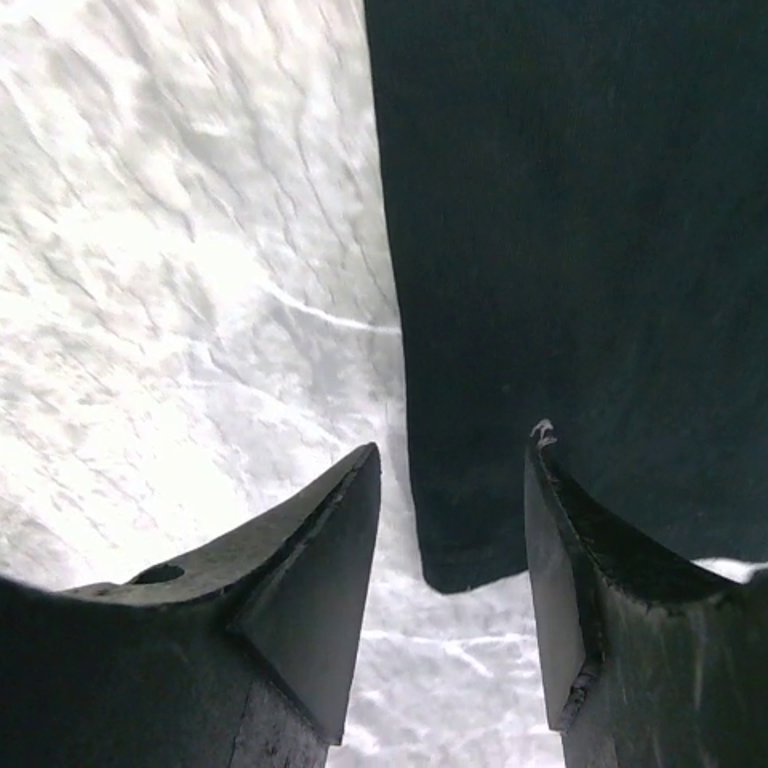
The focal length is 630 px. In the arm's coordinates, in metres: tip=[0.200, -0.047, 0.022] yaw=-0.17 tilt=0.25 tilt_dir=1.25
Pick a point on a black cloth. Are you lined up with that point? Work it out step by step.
Black cloth: pixel (680, 220)
Spot straight below the gripper: (449, 425)
Gap right in the image ≈ 0.050 m
Gap up in the image ≈ 0.053 m
Image right, in the arm's axes = (cos(yaw), sin(yaw)) = (cos(-0.17), sin(-0.17)) = (0.986, -0.169)
Image up, in the arm's axes = (-sin(yaw), cos(yaw)) = (0.169, 0.986)
Move = gap right · image right + gap up · image up = 0.050 · (0.986, -0.169) + 0.053 · (0.169, 0.986) = (0.058, 0.044) m
New position = tip + move = (0.200, -0.047) + (0.058, 0.044) = (0.258, -0.003) m
Length of the move = √(0.058² + 0.044²) = 0.073 m
Lined up (within 0.02 m)? 0.073 ≥ 0.02, so no
